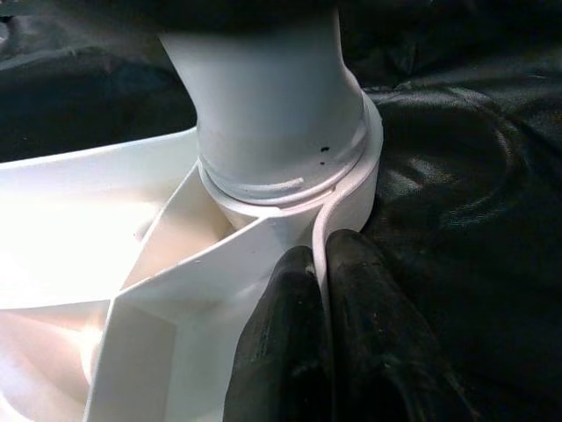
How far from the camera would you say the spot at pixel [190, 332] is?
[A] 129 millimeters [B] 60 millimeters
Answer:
[A] 129 millimeters
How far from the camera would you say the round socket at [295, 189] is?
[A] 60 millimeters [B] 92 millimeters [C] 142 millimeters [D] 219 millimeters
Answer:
[B] 92 millimeters
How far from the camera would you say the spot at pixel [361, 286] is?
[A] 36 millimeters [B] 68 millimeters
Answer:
[B] 68 millimeters
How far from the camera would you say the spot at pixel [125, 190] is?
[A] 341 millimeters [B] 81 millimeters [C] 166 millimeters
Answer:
[C] 166 millimeters
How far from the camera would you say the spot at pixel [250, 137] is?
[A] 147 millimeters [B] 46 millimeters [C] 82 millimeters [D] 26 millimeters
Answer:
[C] 82 millimeters
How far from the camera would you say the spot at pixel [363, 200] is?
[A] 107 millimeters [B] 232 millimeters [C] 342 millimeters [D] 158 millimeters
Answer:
[A] 107 millimeters
